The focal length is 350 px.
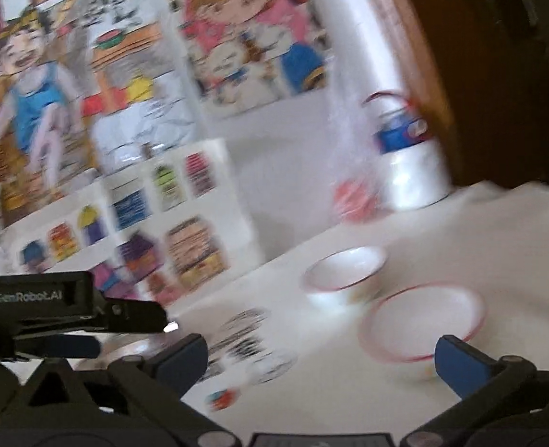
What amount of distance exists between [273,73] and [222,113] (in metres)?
0.117

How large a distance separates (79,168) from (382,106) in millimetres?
502

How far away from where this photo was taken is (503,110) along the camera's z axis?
61.2 cm

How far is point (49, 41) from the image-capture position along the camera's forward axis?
424 millimetres

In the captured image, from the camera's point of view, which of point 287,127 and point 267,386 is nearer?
point 267,386

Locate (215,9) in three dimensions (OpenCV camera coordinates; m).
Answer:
(-0.112, -0.365, 0.527)

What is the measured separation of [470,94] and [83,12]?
2.294 feet

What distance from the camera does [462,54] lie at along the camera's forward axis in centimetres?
55.7

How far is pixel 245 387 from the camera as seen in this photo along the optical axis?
0.300m

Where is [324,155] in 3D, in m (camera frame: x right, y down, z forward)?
(0.087, -0.123, 0.626)

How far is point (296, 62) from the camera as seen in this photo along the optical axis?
59.2 cm

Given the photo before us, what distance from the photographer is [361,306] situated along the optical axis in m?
0.353

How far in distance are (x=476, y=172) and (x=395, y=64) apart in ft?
0.836

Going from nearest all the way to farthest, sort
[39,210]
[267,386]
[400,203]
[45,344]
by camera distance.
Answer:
[45,344] < [267,386] < [39,210] < [400,203]

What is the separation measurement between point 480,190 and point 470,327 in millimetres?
371

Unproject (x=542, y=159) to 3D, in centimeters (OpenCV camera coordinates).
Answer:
(60.3, -16.2, 63.7)

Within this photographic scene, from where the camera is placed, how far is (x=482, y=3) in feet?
1.831

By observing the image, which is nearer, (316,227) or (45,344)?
(45,344)

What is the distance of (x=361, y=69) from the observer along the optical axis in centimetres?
64.5

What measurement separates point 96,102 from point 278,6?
1.172 feet

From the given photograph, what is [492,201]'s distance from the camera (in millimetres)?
449

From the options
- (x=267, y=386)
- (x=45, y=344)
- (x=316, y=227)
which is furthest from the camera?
(x=316, y=227)

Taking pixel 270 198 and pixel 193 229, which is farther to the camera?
pixel 270 198
